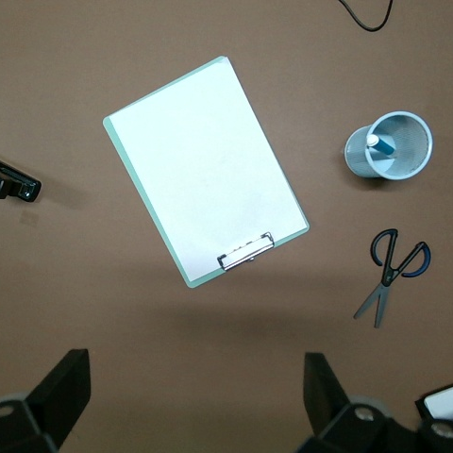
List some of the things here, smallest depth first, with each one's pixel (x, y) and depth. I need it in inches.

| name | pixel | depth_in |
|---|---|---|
| blue marker | [373, 141] | 18.3 |
| mesh pen cup | [399, 144] | 21.6 |
| clipboard | [196, 153] | 22.9 |

